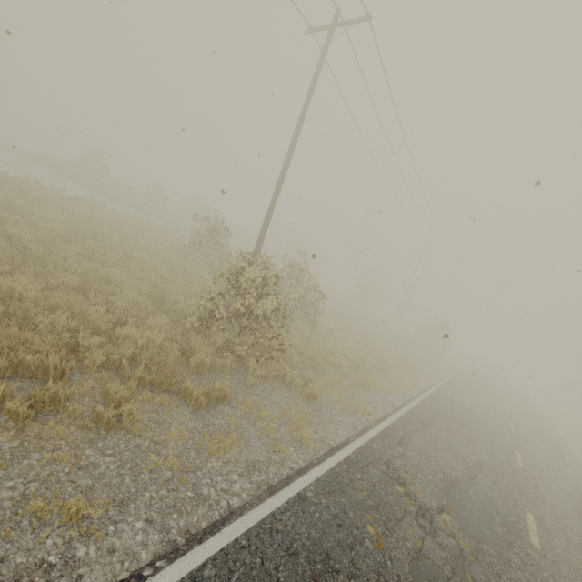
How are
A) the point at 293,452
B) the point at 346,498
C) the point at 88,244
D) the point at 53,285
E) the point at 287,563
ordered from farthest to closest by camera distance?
the point at 88,244 > the point at 53,285 > the point at 293,452 > the point at 346,498 > the point at 287,563

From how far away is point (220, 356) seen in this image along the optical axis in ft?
26.3

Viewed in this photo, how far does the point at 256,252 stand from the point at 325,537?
9.44 metres

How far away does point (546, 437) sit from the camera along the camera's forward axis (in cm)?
1628

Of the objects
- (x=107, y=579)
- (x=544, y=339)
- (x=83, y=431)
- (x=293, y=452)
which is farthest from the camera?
(x=544, y=339)

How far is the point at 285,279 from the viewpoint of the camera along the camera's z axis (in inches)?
526

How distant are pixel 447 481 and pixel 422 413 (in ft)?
12.7

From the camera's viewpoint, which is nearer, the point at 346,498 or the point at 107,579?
the point at 107,579

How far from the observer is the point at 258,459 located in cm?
505

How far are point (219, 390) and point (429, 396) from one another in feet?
35.5

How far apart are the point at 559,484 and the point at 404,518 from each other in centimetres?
963

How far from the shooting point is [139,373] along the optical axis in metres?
5.19

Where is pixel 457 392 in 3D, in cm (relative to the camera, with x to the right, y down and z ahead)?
(944, 574, 1647)

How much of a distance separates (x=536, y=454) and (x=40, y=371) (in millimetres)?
17188

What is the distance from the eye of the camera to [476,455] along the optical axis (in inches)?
360

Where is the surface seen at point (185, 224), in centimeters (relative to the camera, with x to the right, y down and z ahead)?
(-1057, -667, 2903)

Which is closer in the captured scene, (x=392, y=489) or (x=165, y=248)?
(x=392, y=489)

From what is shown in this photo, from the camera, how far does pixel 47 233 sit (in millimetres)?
9227

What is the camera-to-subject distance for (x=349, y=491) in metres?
5.10

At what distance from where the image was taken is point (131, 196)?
89.0 feet

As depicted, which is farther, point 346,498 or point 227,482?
point 346,498

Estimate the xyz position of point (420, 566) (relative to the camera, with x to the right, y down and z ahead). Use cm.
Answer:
(190, 404, 428)
